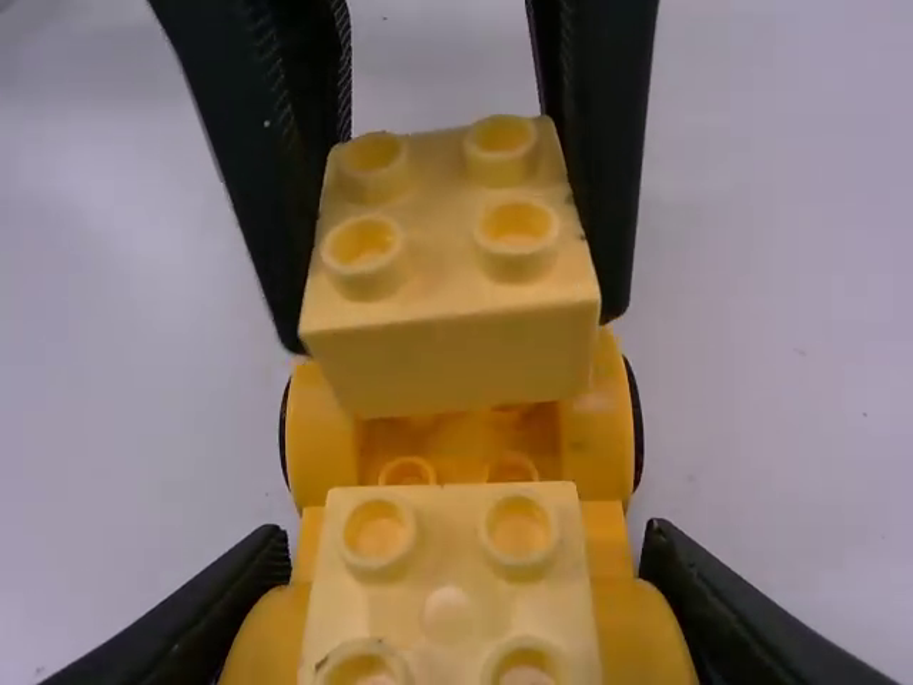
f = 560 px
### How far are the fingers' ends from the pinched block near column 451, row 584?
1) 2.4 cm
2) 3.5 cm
2

